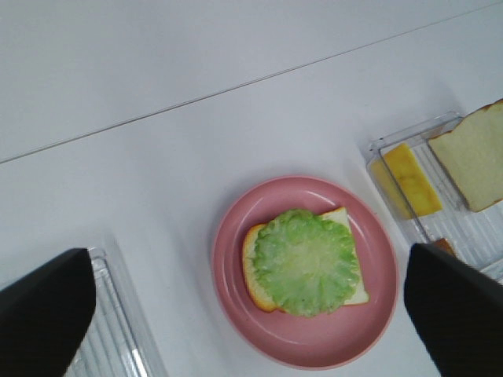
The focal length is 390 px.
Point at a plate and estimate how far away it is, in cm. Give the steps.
Position in the image: (324, 341)
Edges: (235, 202), (375, 341)
Size in the image = √((375 − 235)² + (341 − 202)²) = 197 px
Physical size ≈ 20.9 cm
Depth = focal length × physical size ÷ size in the image = 390 × 20.9 ÷ 197 = 41.4 cm
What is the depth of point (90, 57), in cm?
50.4
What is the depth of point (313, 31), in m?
0.56
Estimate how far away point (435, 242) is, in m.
0.48
